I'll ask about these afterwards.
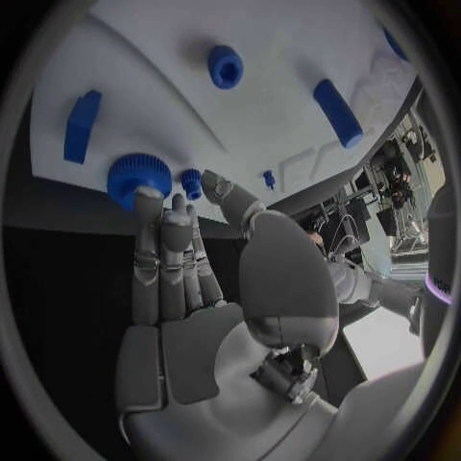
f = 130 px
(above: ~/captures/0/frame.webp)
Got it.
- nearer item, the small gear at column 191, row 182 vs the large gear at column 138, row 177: The large gear
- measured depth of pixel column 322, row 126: 10.2 cm
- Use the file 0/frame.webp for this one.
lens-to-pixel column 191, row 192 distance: 11.7 cm
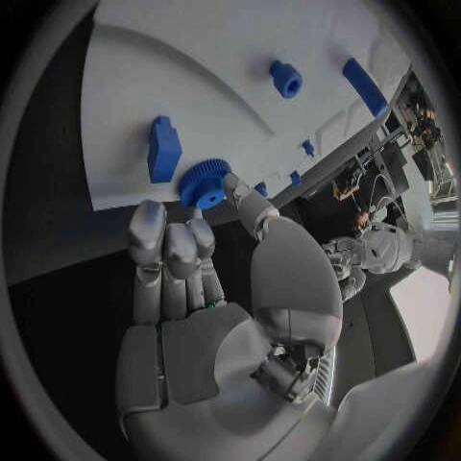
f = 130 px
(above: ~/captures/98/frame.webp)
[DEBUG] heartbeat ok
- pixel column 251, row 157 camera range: 14.2 cm
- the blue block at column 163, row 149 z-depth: 5.0 cm
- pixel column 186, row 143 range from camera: 8.5 cm
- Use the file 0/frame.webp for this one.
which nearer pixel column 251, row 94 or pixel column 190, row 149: Pixel column 251, row 94
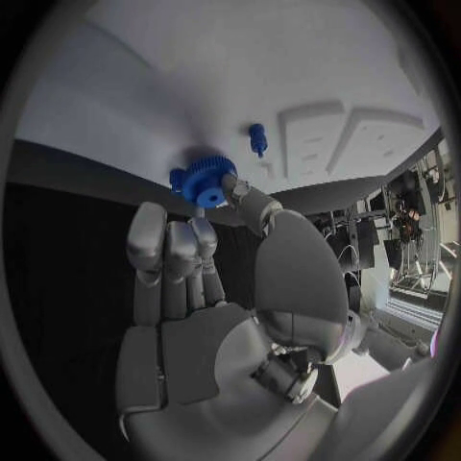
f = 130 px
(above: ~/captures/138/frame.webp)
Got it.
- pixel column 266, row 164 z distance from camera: 14.9 cm
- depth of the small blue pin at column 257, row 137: 9.0 cm
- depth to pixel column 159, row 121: 7.5 cm
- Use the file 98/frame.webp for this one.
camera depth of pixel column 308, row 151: 15.3 cm
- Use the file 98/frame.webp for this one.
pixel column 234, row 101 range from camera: 7.0 cm
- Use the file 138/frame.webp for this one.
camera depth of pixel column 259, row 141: 9.0 cm
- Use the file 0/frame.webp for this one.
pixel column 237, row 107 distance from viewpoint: 7.3 cm
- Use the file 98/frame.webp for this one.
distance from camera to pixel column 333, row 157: 31.2 cm
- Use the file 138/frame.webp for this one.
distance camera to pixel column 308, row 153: 11.2 cm
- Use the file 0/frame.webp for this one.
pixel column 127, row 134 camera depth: 6.2 cm
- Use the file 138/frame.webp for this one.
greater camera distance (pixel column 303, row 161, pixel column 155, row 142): Pixel column 303, row 161
